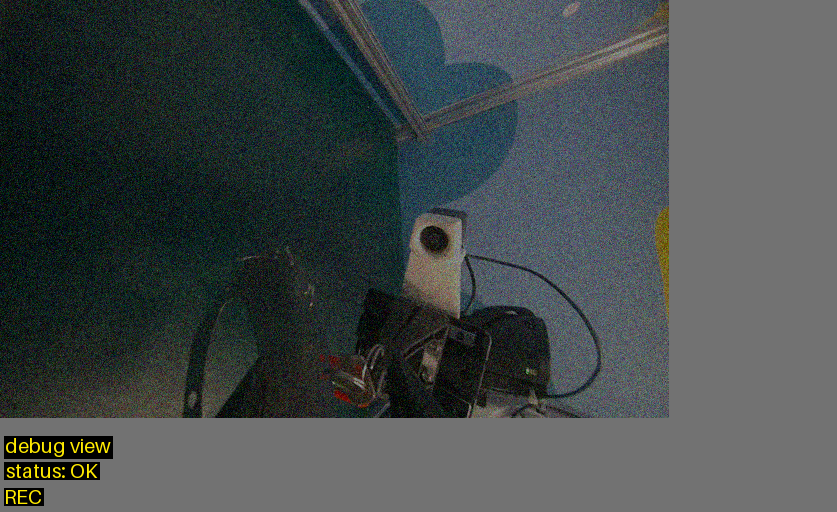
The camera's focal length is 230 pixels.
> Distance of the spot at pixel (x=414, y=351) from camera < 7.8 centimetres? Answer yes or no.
No.
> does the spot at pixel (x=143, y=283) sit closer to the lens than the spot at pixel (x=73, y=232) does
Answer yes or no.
No.
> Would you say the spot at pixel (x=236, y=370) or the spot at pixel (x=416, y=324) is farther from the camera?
spot at pixel (x=236, y=370)
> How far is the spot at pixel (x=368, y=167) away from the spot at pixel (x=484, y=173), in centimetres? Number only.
33.9
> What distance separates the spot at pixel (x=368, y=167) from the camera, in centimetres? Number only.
57.4
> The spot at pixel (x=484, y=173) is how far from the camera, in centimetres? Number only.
64.4
